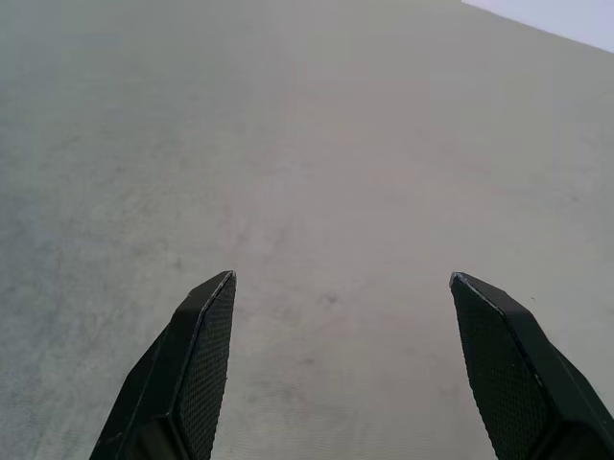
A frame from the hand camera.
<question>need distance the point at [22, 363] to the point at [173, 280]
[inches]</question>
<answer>around 3.0 inches</answer>
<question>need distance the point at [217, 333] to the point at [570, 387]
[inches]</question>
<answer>around 2.7 inches</answer>
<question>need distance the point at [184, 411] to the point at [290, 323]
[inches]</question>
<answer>around 5.1 inches</answer>
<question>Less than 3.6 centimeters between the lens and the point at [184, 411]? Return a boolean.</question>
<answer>false</answer>
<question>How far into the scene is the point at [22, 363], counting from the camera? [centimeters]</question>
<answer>around 17.2 centimeters</answer>
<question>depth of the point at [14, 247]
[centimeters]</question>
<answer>around 21.0 centimeters</answer>
